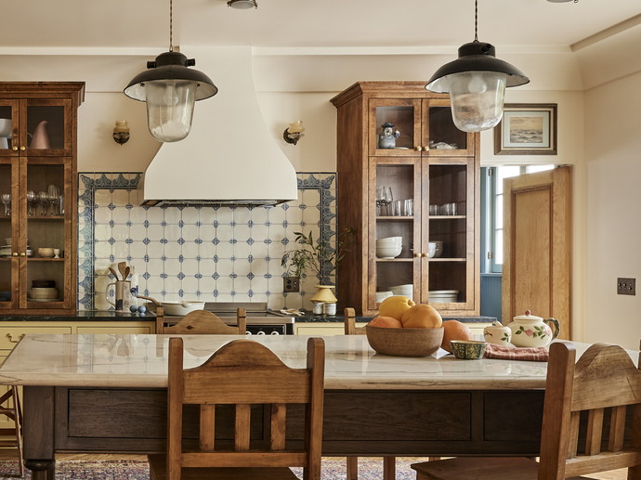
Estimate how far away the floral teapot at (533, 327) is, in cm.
253.5
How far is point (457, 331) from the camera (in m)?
2.588
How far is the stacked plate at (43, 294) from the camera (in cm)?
519.5
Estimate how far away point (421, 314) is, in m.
2.490
